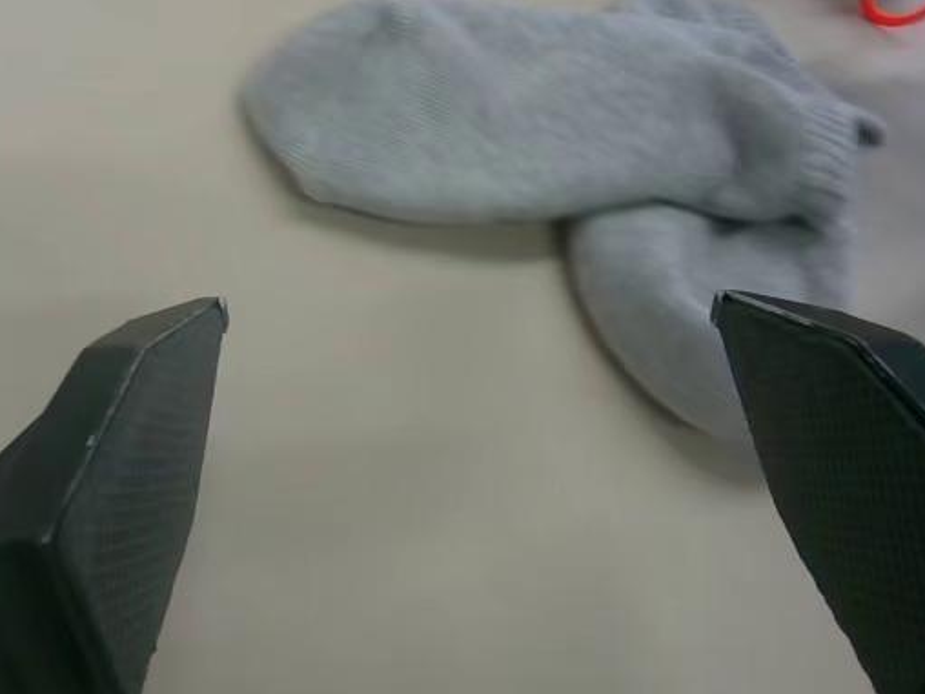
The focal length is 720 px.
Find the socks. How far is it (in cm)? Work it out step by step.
Pixel: (556, 142)
Edges: (355, 2), (847, 295)
Apparent size = sqrt((847 - 355)^2 + (295 - 2)^2) = 573 px
Real size ≈ 14.3 cm
Depth = focal length * real size / apparent size = 720 * 14.3 / 573 = 18.0 cm
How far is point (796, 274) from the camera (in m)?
0.175
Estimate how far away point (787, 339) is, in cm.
8.3
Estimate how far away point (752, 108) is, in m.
0.183
